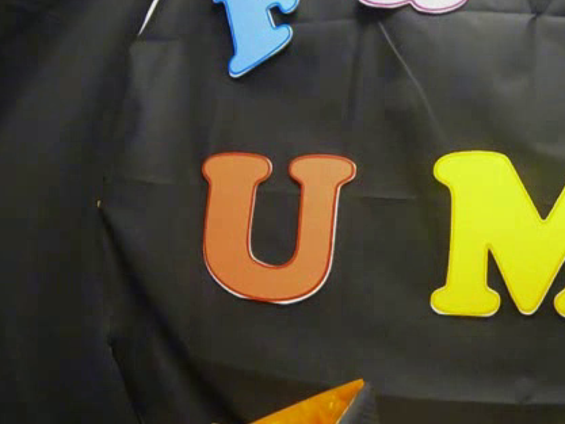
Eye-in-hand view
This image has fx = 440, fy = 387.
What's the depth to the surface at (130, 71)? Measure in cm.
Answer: 90.3 centimeters
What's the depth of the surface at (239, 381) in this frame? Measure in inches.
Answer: 31.8 inches
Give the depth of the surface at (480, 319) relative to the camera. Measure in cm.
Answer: 61.1 centimeters
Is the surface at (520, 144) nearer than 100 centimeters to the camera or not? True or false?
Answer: true
